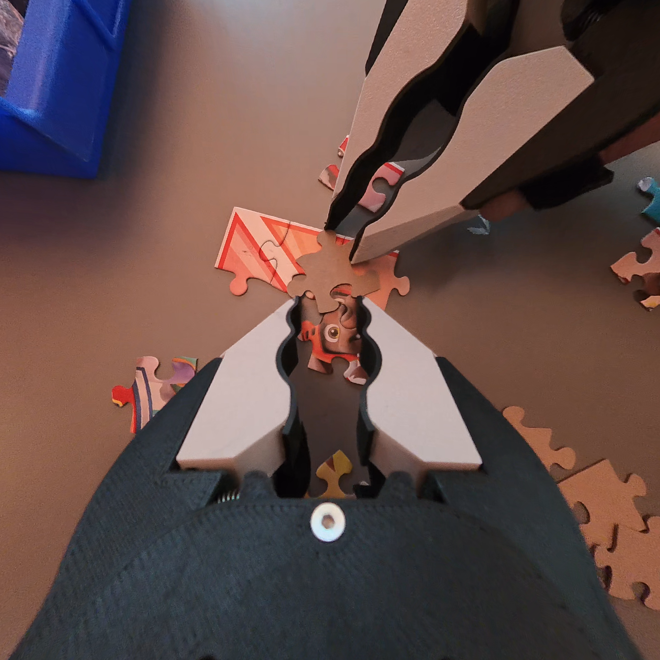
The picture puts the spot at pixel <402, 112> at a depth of 11.1cm.
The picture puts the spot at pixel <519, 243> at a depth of 16.1cm.
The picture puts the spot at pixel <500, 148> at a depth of 8.7cm.
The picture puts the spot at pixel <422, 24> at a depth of 9.4cm.
